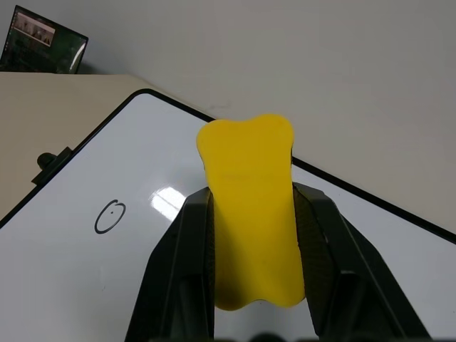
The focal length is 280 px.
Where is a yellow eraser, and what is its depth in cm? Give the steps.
Position in the image: (251, 206)
Edge pixels: (243, 120), (259, 300)
Span in the image = sqrt((259 - 243)^2 + (300 - 120)^2) = 181 px
Physical span: about 6.2 cm
Distance from the camera = focal length * physical span / span in the image = 280 * 6.2 / 181 = 9.6 cm
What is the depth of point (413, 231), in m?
0.135
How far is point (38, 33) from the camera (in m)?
0.762
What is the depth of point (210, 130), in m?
0.106
